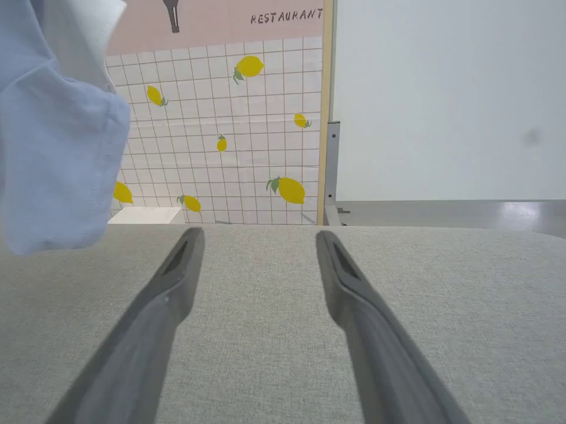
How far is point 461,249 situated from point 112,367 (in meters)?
0.397

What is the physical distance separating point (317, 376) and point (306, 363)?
0.012 metres

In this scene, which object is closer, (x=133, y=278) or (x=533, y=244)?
(x=133, y=278)

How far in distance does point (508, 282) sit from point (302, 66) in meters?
0.659

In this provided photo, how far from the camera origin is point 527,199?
1114mm

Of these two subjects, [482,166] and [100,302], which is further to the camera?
[482,166]

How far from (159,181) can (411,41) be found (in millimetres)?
891

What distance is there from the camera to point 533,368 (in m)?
0.231

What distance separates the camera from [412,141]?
103.2cm

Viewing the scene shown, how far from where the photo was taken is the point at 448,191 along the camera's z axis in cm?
111.0

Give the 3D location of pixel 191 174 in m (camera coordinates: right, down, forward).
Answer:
(-0.293, -0.123, 0.915)

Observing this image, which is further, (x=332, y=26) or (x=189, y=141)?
(x=189, y=141)

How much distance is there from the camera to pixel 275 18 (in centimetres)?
71.4

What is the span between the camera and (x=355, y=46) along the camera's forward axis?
90.4 cm

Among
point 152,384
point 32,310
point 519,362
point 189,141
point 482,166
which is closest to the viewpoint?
point 152,384

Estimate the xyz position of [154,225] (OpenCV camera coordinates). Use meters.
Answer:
(-0.199, 0.022, 0.433)

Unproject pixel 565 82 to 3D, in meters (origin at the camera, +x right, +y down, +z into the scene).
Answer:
(0.855, -0.393, 0.932)

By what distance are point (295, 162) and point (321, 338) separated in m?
0.684

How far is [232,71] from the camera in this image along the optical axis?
77.1cm

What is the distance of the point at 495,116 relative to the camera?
3.232 ft

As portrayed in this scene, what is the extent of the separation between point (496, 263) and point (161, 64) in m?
0.850

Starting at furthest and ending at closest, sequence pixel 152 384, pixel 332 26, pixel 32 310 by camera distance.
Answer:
pixel 332 26 → pixel 32 310 → pixel 152 384

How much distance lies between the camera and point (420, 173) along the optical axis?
3.556 ft
